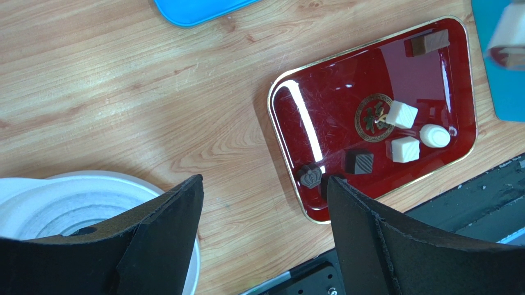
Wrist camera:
The red tray at column 320, row 98, left or right of the fingertips, and how much? Report lengths in inches.
2.2 right
how far the white plate at column 61, row 203 from gripper fingers
Report lengths in inches.
7.8
What's the depth of the red tray at column 320, row 98 in this frame? Report lengths in inches.
11.0
